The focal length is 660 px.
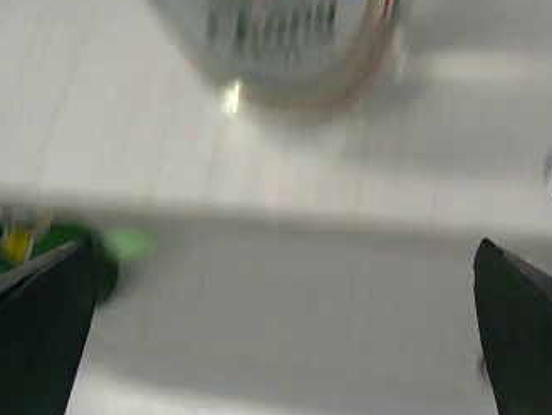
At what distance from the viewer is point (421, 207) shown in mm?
173

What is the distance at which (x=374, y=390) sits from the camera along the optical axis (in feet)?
1.620

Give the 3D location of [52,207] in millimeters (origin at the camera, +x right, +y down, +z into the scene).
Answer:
(-68, 0, 203)

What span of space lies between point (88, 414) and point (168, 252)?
152 millimetres

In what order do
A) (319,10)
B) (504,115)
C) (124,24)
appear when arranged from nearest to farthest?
(319,10)
(504,115)
(124,24)

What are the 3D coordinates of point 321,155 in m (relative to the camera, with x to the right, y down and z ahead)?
(0.013, -0.015, 0.186)

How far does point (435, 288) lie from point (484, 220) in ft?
0.948

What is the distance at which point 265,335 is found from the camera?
1.520 feet

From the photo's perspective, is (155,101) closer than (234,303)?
Yes

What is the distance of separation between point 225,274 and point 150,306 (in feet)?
0.199

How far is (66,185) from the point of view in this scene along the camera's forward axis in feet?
0.669

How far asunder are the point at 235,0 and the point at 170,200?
8.1 centimetres

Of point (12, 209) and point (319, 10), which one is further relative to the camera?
point (12, 209)

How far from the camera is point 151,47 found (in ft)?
0.718

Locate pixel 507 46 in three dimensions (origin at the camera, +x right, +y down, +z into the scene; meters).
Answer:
(0.067, -0.047, 0.186)

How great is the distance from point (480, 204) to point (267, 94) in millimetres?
63

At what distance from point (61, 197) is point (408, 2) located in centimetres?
12.2

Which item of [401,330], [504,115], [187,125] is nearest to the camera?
[504,115]

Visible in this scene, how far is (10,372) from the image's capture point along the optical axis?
0.365 ft

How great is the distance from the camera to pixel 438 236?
17.0cm

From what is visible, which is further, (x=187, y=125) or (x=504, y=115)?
(x=187, y=125)

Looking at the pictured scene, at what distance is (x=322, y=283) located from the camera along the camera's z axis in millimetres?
468

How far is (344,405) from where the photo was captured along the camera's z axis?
1.624 ft
